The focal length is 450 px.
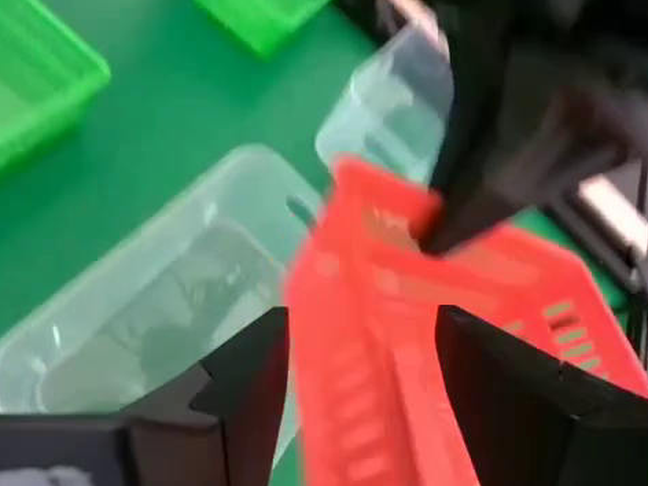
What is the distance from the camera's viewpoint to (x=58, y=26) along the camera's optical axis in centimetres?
28.5

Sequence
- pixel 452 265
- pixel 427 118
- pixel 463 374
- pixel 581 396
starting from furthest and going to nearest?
pixel 427 118 > pixel 452 265 > pixel 463 374 > pixel 581 396

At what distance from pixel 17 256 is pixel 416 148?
380mm

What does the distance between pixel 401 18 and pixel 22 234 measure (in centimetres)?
44.9

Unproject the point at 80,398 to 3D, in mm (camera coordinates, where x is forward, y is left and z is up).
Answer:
(252, 141, -90)

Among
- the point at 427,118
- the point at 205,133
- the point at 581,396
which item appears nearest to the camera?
the point at 581,396

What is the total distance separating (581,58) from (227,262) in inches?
10.10

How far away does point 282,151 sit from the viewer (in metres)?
0.394

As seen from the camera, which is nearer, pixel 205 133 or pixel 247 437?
pixel 247 437

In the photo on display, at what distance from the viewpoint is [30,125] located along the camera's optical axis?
25.9 centimetres

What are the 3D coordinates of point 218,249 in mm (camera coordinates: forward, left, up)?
(328, 78, -5)

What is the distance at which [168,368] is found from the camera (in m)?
0.280

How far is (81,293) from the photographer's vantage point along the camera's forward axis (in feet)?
0.868

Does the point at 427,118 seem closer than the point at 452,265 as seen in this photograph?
No

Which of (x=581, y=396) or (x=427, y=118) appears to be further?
(x=427, y=118)

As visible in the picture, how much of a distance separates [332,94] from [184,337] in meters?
0.287

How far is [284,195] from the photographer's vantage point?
30.1 centimetres

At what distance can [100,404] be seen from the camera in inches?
10.05

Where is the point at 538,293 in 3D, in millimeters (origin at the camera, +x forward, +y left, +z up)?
(219, -106, -25)

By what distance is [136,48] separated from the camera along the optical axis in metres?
0.361

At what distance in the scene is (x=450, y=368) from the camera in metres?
0.096

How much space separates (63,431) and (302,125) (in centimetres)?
40.3

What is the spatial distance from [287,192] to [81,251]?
0.138 m
